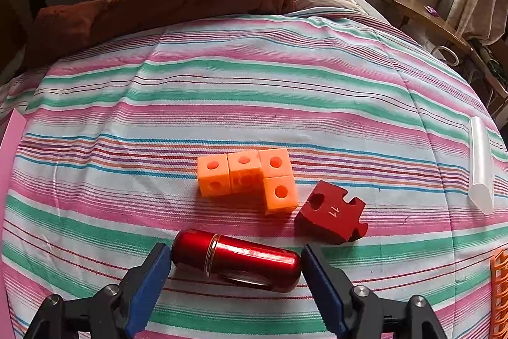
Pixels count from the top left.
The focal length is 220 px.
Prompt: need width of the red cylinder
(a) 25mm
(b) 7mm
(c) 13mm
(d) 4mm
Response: (a)

